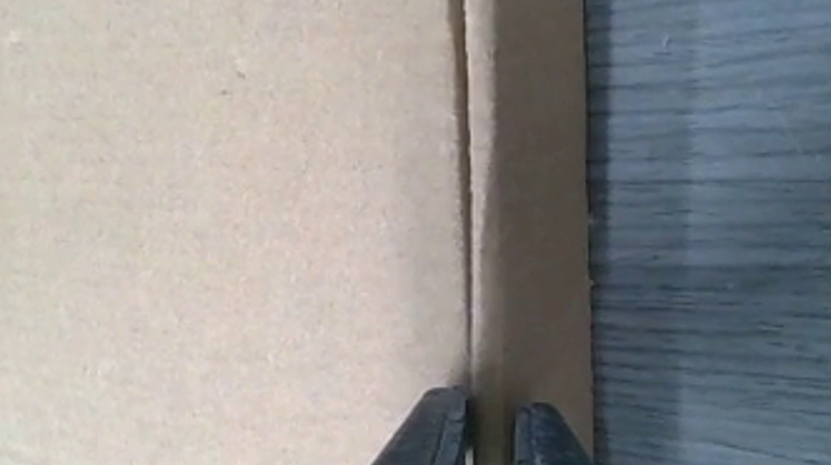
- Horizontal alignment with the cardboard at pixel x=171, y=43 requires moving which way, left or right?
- left
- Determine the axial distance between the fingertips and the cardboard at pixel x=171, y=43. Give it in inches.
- approx. 2.6 inches
